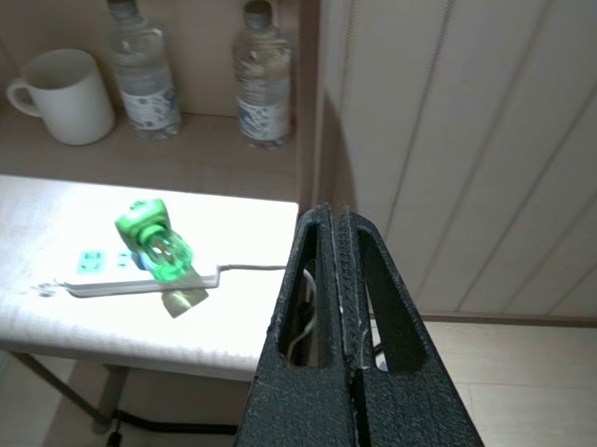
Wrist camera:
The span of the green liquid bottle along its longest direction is 85 mm.
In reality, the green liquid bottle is 43 mm wide.
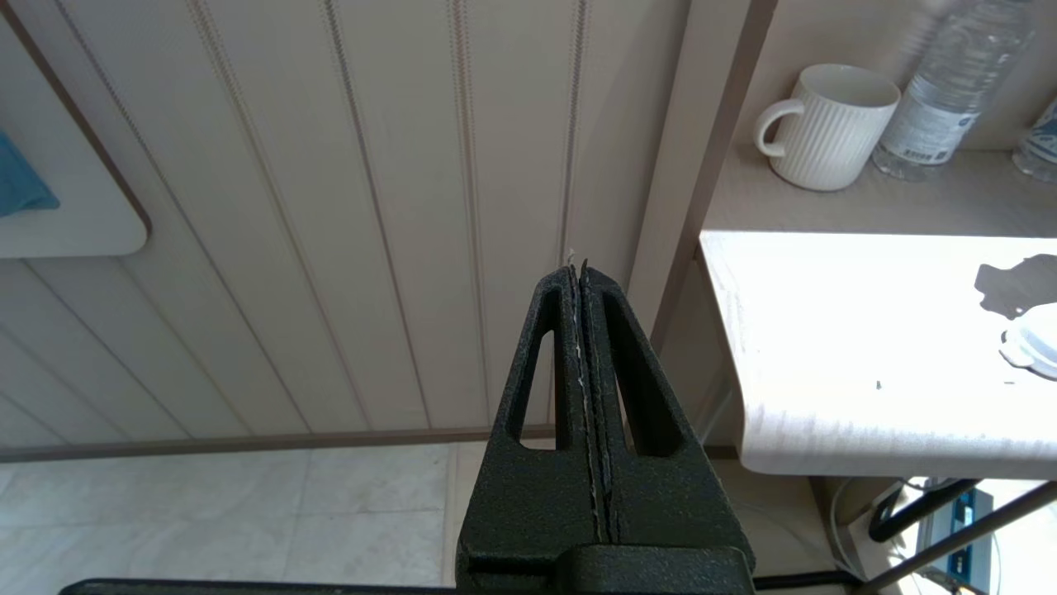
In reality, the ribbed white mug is 101 mm wide.
